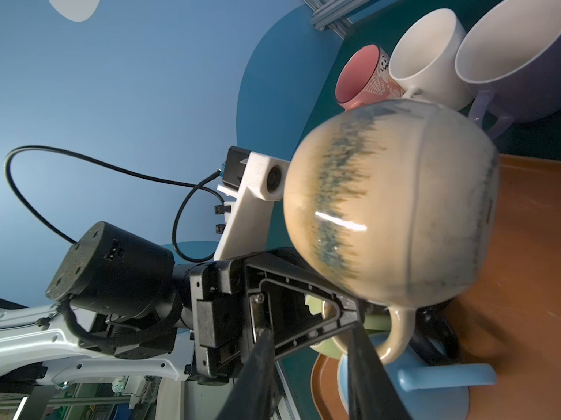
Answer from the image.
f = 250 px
Compute the displacement from the fingertips to the purple mug at pixel (538, 70) in the end-effector frame. In centimetres, please.
Answer:
20.9 centimetres to the right, 9.0 centimetres up, 17.9 centimetres forward
by how far is the cream mug at pixel (380, 183) above or below the gripper axis in the wrist cam image
In centimetres, please.
Answer:
5.4 centimetres up
Where does the cream mug at pixel (380, 183) sit, left or right, with respect to the gripper?
Answer:
Right
